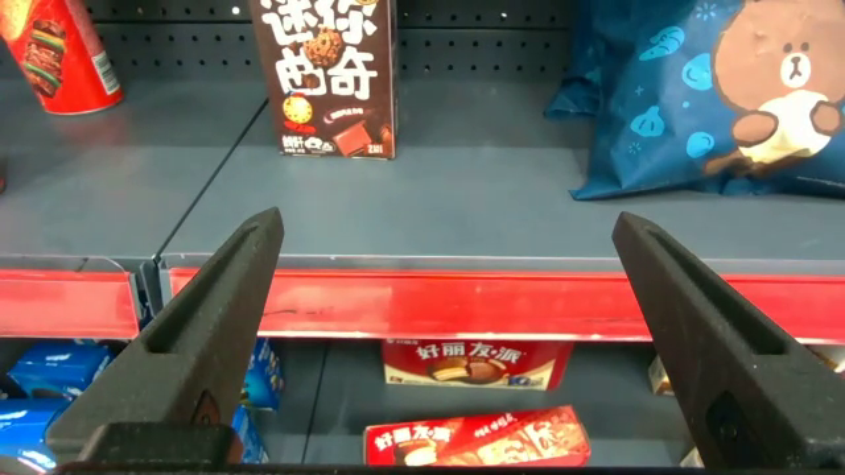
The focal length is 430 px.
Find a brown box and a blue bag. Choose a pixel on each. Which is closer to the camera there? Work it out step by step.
Brown box: at (330, 73), depth ≈ 30.5 cm
Blue bag: at (714, 98), depth ≈ 25.0 cm
Depths: 25.0 < 30.5
Closer to the camera: blue bag
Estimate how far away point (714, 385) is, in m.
0.081
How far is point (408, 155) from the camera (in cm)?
34.7
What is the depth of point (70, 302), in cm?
25.1
